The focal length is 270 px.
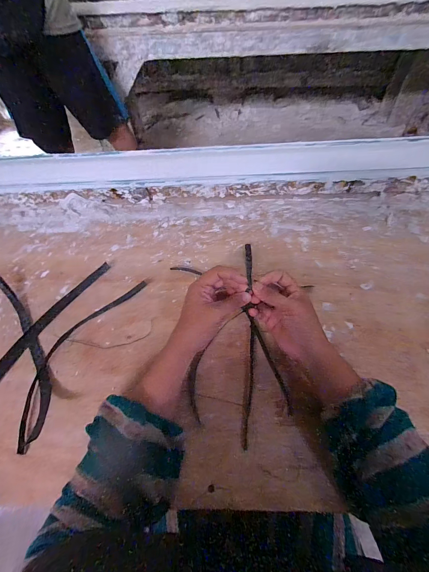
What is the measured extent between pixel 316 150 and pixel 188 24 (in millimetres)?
879

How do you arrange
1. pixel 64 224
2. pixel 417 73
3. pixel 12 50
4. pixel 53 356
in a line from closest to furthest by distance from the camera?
pixel 53 356 < pixel 64 224 < pixel 12 50 < pixel 417 73

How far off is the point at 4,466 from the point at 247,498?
0.961ft

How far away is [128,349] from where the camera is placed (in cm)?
40.4

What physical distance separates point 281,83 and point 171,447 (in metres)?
2.493

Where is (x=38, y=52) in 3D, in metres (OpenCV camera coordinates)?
(-0.567, -0.755, 0.888)

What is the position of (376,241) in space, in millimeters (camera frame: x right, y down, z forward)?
(284, -78, 482)

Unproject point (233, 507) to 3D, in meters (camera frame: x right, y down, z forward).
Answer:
(0.022, 0.249, 0.310)

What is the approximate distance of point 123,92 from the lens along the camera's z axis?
1.153m

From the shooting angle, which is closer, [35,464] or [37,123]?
[35,464]

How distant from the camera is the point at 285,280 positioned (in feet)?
1.202

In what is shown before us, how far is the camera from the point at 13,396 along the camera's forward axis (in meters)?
0.370

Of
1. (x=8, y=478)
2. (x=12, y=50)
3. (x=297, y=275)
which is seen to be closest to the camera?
(x=8, y=478)

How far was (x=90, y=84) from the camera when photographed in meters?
1.029

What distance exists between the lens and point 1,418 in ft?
1.177

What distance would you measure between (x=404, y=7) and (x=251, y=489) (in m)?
1.487

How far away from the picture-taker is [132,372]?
1.266ft

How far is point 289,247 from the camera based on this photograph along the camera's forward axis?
481 mm

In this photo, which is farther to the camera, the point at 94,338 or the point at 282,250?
the point at 282,250

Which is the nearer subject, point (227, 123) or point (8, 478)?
point (8, 478)

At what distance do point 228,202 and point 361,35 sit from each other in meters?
1.058

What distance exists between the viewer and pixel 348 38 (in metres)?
1.040

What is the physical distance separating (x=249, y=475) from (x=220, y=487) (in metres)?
0.035
